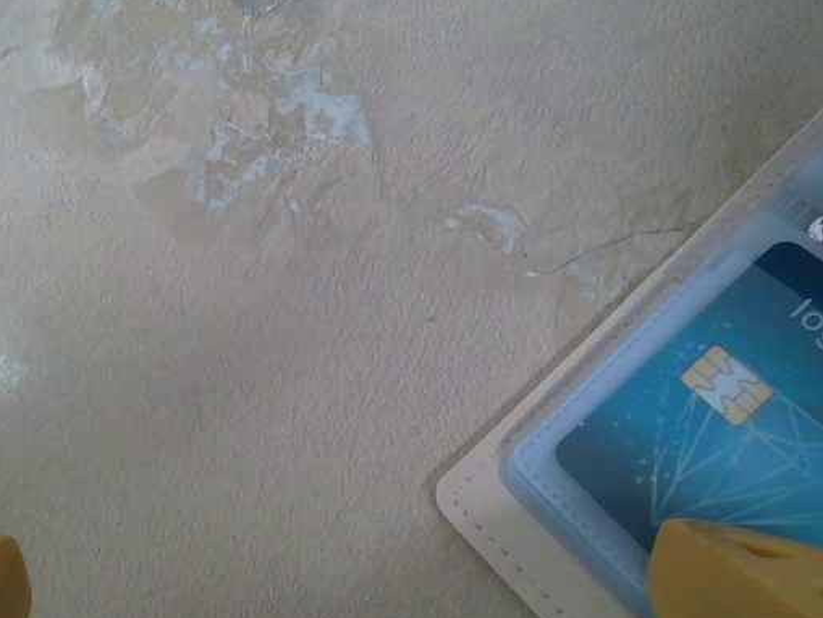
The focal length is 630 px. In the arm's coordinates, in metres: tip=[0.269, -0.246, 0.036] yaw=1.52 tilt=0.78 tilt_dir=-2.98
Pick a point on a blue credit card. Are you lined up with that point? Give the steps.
Blue credit card: pixel (721, 442)
Spot straight below the gripper: (356, 548)
Error right in the image ~ 0.060 m
Error up in the image ~ 0.016 m
Image right, in the arm's axes = (cos(yaw), sin(yaw)) = (cos(1.52), sin(1.52)) = (0.051, 0.999)
Image up, in the arm's axes = (-sin(yaw), cos(yaw)) = (-0.999, 0.051)
Move = error right * image right + error up * image up = 0.060 * (0.051, 0.999) + 0.016 * (-0.999, 0.051) = (-0.013, 0.061) m
New position = tip + move = (0.269, -0.246) + (-0.013, 0.061) = (0.256, -0.185) m
Distance to move = sqrt((-0.013)**2 + 0.061**2) = 0.062 m
Lined up (within 0.02 m)? 0.062 >= 0.02, so no
